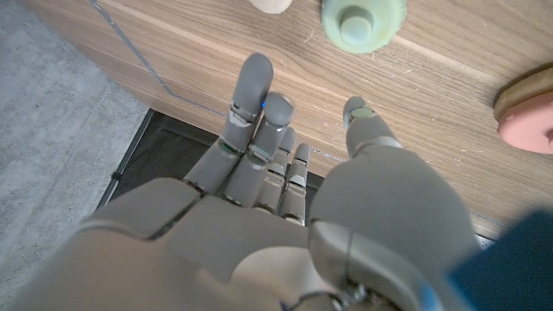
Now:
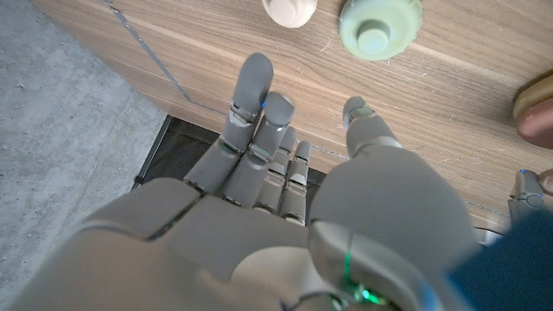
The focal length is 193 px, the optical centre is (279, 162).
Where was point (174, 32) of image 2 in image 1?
[149, 15]
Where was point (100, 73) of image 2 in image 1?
[72, 60]
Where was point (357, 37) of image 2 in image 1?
[340, 26]
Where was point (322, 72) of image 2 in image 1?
[306, 65]
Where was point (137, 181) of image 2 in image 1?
[115, 178]
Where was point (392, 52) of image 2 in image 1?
[376, 44]
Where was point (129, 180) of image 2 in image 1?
[105, 176]
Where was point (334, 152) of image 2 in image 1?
[320, 151]
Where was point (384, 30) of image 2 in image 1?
[368, 19]
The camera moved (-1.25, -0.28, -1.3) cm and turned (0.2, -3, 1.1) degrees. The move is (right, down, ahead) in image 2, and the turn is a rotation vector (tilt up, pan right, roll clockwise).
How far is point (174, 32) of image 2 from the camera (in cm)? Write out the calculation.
In image 1: (149, 15)
Lens distortion: small, but non-square pixels can throw off triangulation
Estimated depth ≈ 28.7 cm
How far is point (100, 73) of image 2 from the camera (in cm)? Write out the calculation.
In image 1: (72, 60)
Lens distortion: small, but non-square pixels can throw off triangulation
Estimated depth ≈ 51.6 cm
